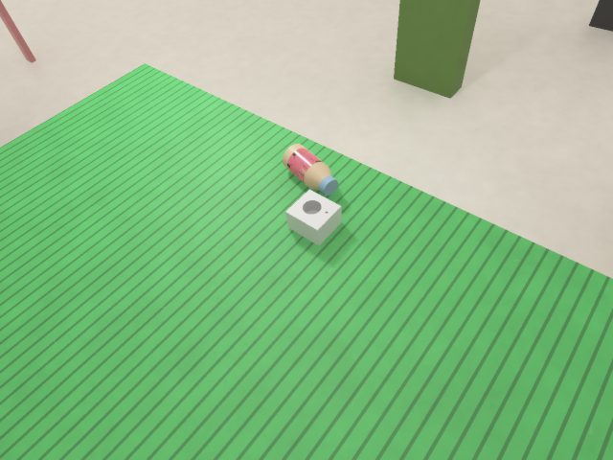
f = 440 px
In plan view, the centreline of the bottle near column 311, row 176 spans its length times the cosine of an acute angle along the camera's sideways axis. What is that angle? around 53°
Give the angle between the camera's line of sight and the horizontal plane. around 51°
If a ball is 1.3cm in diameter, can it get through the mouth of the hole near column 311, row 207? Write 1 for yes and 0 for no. 1
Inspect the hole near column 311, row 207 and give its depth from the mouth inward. around 2.3cm
